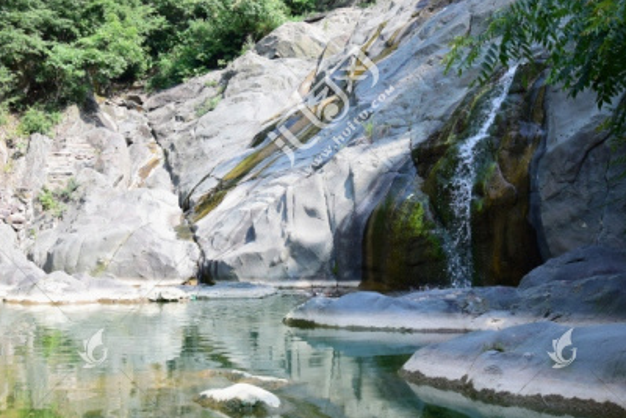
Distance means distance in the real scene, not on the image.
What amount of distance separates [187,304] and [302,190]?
3866 mm

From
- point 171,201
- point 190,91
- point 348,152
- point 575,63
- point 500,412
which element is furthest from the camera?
point 190,91

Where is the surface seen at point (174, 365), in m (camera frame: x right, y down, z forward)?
(-1.50, 1.67, 9.04)

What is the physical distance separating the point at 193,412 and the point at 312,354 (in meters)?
2.91

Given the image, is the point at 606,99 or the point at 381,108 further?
the point at 381,108

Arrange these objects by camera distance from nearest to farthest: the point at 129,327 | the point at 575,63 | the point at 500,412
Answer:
1. the point at 500,412
2. the point at 575,63
3. the point at 129,327

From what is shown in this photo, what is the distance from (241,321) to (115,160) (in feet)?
42.6

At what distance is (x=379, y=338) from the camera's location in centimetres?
1068

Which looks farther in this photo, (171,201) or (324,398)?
(171,201)

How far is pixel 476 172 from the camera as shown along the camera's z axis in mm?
14249

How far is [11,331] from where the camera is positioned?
38.9 feet

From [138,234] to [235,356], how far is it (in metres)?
9.93

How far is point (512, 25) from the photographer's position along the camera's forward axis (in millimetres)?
8549

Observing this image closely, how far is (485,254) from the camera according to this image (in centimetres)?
1395

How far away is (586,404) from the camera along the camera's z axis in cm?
643

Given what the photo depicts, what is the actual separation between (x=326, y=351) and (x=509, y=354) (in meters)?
2.95

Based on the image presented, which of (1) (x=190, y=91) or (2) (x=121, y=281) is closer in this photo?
(2) (x=121, y=281)

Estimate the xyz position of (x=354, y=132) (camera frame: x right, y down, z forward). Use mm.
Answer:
(982, -1830, 18886)

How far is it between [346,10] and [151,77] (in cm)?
743

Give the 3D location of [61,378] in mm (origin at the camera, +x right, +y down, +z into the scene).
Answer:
(-2494, 1651, 8336)

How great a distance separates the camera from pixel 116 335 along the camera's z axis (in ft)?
37.5

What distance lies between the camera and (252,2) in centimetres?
2710

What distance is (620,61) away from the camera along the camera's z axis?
7.65 metres
